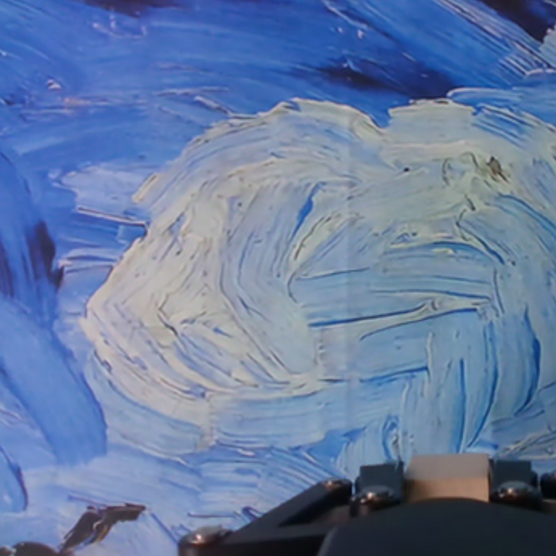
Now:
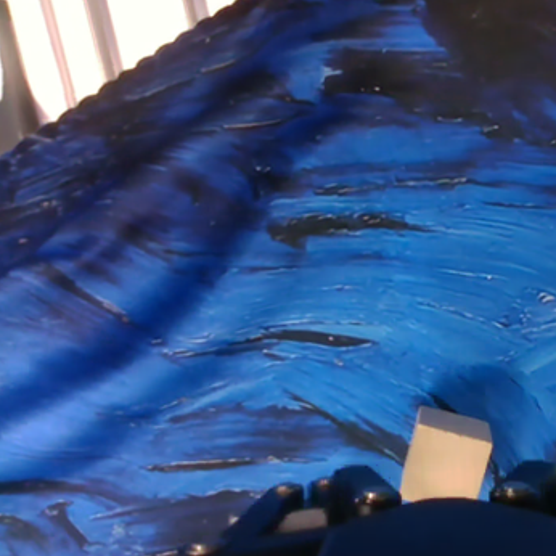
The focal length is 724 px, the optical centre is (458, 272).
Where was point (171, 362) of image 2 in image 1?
out of view
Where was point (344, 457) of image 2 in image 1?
out of view
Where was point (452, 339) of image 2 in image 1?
out of view
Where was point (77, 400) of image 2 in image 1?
out of view
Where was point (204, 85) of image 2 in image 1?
out of view
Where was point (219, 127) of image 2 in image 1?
out of view
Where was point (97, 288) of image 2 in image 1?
out of view
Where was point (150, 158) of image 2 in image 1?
out of view
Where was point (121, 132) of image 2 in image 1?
out of view
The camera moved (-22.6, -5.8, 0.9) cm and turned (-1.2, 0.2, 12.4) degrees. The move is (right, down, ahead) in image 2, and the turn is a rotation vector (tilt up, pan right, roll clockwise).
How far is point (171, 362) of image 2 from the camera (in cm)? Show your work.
Same point in image 1: out of view, so can't triangulate
Estimated depth ≈ 30.4 cm
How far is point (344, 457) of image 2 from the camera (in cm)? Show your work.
Same point in image 1: out of view, so can't triangulate
Estimated depth ≈ 30.6 cm
